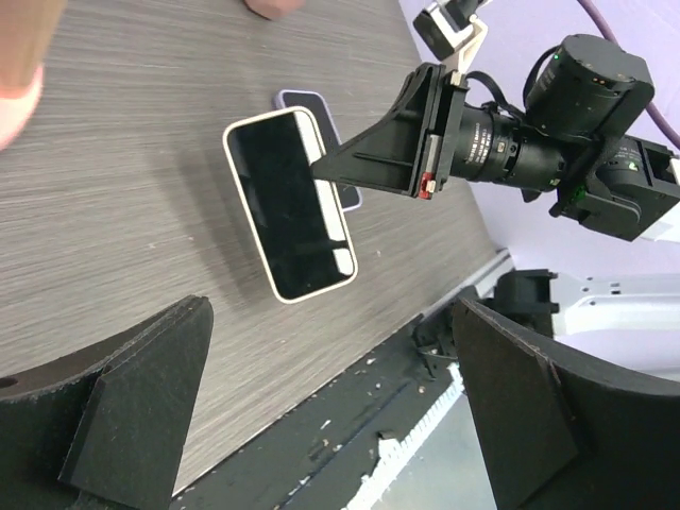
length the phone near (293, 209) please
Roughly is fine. 6 inches
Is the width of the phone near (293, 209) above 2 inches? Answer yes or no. Yes
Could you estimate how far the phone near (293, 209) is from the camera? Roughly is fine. 13 inches
